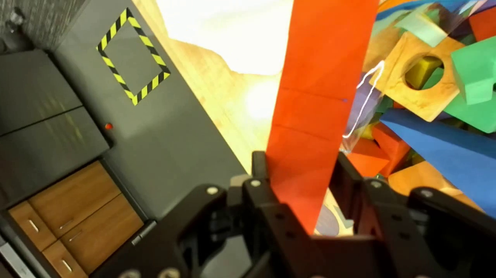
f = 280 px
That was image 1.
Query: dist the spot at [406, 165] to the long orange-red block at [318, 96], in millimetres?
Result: 277 mm
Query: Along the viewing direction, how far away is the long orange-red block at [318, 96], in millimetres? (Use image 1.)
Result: 143 mm
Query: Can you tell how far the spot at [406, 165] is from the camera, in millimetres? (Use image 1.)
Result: 360 mm
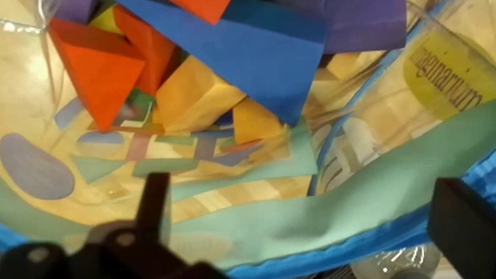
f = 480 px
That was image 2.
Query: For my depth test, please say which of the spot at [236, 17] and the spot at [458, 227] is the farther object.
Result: the spot at [236, 17]
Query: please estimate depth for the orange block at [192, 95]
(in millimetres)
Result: 351 mm
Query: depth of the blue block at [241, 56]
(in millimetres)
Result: 311 mm
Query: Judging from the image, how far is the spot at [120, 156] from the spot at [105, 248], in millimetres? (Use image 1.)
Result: 765 mm
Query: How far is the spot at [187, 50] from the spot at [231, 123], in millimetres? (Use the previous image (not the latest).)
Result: 168 mm
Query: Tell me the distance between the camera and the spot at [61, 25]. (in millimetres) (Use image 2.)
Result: 319 mm
